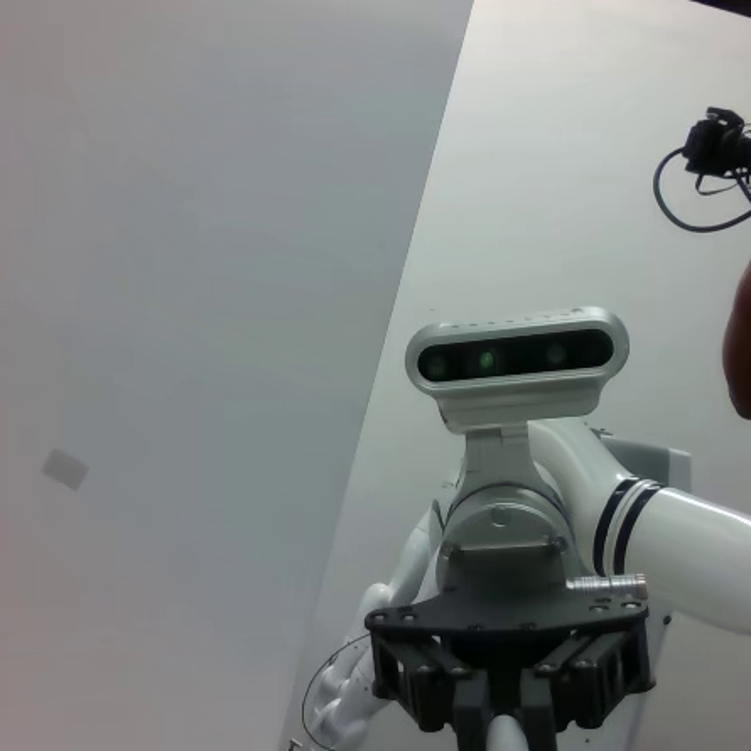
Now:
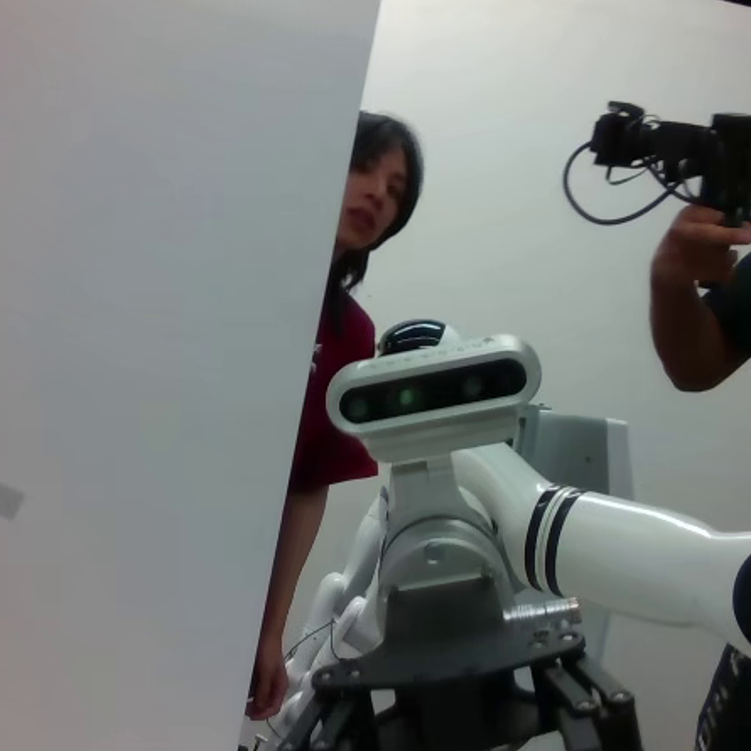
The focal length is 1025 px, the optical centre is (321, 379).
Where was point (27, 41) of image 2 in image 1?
[123, 23]
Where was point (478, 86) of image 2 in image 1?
[556, 107]
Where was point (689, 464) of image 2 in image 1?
[750, 503]
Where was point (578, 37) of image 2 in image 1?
[661, 63]
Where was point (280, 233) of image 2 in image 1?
[357, 226]
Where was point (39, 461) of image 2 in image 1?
[105, 435]
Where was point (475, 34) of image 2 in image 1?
[556, 54]
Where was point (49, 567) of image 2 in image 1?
[108, 541]
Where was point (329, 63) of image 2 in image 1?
[418, 59]
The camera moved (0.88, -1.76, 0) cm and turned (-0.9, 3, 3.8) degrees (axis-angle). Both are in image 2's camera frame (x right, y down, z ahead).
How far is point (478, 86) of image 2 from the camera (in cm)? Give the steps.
Match in image 1: (556, 107)
Lens distortion: small
Corrected for the turn = (556, 107) rotated by (0.9, -3, -3.8) degrees = (482, 79)
Shift in y = 79 - 86 = -7 px, too small to triangulate
Estimated depth ≈ 286.4 cm
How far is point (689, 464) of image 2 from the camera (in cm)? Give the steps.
Match in image 1: (750, 503)
Lens distortion: small
Corrected for the turn = (750, 503) rotated by (0.9, -3, -3.8) degrees = (694, 458)
Shift in y = 458 - 464 = -6 px, too small to triangulate
Estimated depth ≈ 286.2 cm
